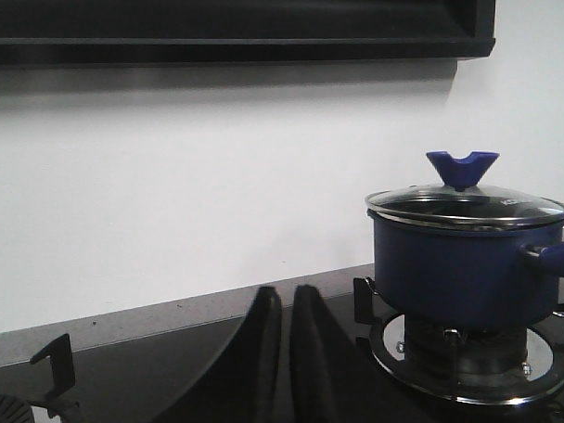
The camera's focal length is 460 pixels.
Query: Say which is nearer to the lens: the surface at x=254, y=345 or the surface at x=264, y=225.
Result: The surface at x=254, y=345.
Query: Measure the surface at x=264, y=225 to the surface at x=538, y=93, straight line.
Result: ~51.4 cm.
Query: How far back from the lens is the surface at x=167, y=65?
Result: ~51.4 cm.
Query: Along the viewing direction, how far away is the surface at x=62, y=385?
Result: ~39.3 cm.
